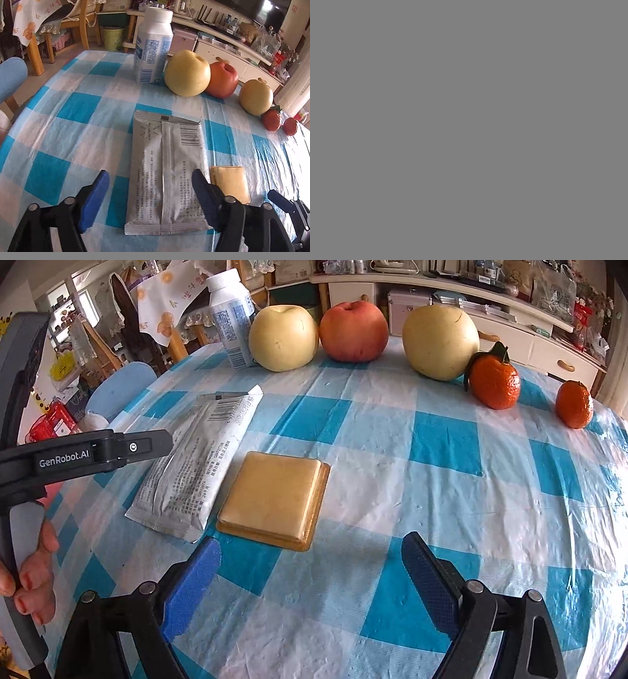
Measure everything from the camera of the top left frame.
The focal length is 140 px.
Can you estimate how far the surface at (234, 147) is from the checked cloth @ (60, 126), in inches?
10.3 in
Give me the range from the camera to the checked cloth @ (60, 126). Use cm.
Looks like 16.1 cm.
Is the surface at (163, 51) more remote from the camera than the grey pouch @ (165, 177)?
Yes.
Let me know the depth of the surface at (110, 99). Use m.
It's roughly 0.207 m from the lens.
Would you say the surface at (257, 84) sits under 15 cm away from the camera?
No.
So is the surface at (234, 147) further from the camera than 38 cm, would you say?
No.
